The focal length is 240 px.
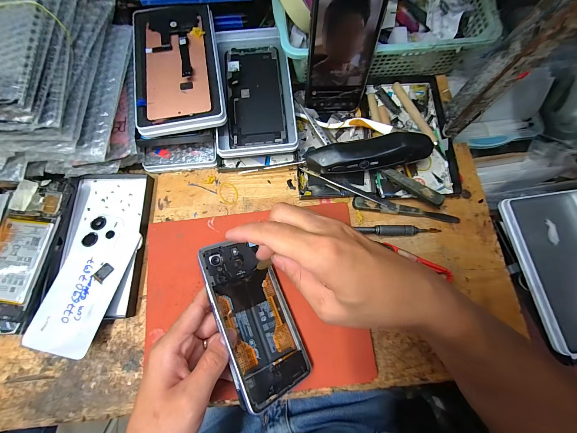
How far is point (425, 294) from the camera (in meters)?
0.17

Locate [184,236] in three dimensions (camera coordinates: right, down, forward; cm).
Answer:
(-13.1, 2.5, 30.7)

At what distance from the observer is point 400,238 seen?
0.31 m

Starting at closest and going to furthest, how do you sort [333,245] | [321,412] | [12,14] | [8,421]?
1. [333,245]
2. [12,14]
3. [8,421]
4. [321,412]

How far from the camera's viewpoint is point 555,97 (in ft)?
1.43

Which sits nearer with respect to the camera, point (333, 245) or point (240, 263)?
point (333, 245)

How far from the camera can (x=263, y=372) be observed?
0.796ft

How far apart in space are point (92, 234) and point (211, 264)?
0.564 feet

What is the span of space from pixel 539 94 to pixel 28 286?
79.7cm

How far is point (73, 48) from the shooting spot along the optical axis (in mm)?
252

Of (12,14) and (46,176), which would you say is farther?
(46,176)

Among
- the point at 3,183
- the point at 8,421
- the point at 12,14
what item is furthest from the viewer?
the point at 3,183

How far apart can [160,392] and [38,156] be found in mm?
286

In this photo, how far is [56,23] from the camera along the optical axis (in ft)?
0.76

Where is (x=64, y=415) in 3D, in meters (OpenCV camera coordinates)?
(-0.240, 0.213, 0.261)

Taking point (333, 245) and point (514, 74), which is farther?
point (514, 74)

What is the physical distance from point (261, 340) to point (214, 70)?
1.020ft

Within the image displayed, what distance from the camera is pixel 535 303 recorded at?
0.28 metres

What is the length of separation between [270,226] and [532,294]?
33.0cm

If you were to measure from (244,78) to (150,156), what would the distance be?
163 millimetres

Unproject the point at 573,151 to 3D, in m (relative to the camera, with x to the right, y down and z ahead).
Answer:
(0.463, -0.106, 0.396)

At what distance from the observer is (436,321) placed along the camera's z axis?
0.566 ft

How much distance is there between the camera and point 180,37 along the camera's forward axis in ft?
1.00
